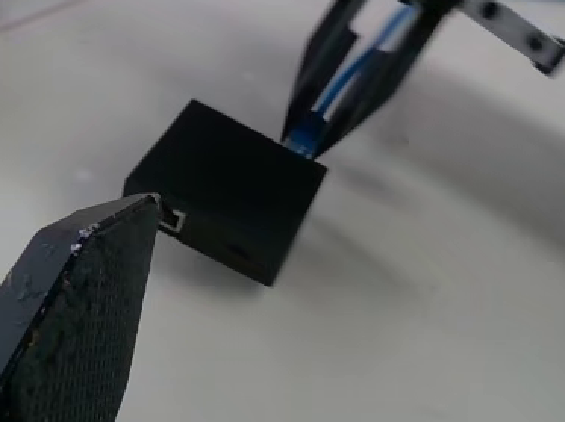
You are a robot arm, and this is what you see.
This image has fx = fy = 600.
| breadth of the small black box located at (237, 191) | 5 cm |
